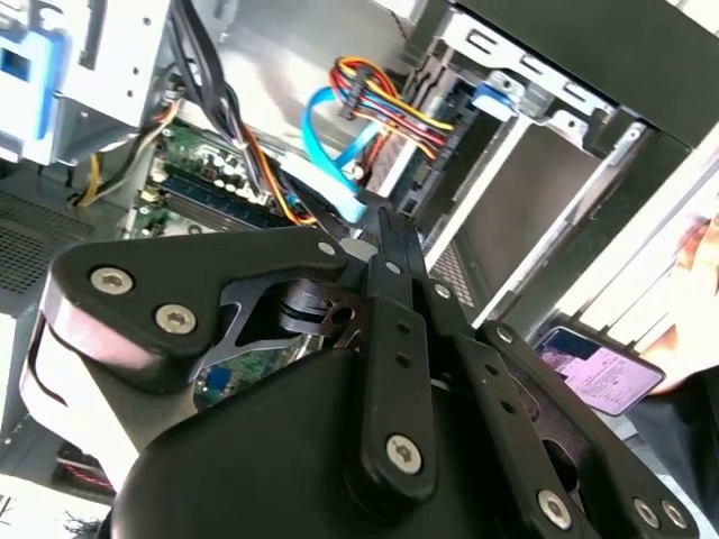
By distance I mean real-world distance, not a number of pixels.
Between pixel 667,46 and pixel 703,350, the distance is sixteen inches.
Relative to the camera, pixel 448,128 sits at a depth of eight inches.
From the lens, pixel 685,466 is about twenty inches away.
The distance from the camera to pixel 667,46 is seven inches.
